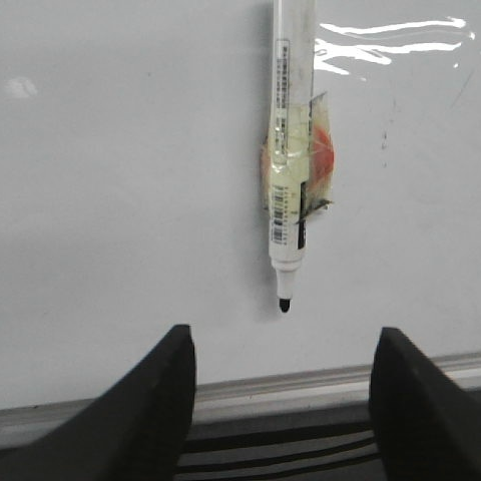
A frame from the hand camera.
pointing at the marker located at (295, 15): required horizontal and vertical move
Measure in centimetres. Right 0.5 centimeters / up 7.8 centimeters.
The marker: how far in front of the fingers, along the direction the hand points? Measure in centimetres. About 9.4 centimeters.
